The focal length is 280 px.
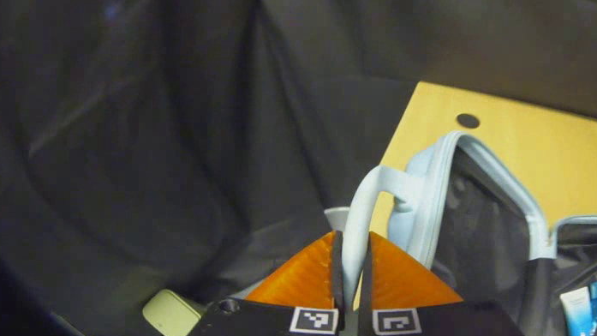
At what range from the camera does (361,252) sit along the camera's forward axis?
12.2cm

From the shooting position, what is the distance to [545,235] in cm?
23.0

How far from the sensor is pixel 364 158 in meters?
0.916

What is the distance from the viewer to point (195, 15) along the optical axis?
1.508ft

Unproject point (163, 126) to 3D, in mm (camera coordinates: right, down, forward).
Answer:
(-291, -84, 528)

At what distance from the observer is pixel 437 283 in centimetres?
8.8

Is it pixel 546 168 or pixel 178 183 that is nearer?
pixel 546 168

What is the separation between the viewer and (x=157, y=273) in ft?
2.140

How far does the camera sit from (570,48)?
0.975 feet

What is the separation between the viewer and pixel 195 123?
0.594 metres

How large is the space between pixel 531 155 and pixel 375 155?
536mm

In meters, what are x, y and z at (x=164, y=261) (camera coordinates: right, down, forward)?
(-0.382, 0.305, 0.656)

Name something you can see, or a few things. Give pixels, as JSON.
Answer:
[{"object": "white-blue tube", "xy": [576, 315]}, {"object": "pale blue lid handle", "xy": [367, 210]}]

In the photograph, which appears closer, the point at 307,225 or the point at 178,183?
the point at 178,183

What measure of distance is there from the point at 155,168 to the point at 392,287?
1.888ft

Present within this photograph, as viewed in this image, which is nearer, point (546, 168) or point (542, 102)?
point (546, 168)

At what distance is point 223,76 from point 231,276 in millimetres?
749

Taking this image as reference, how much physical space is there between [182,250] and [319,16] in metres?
0.782
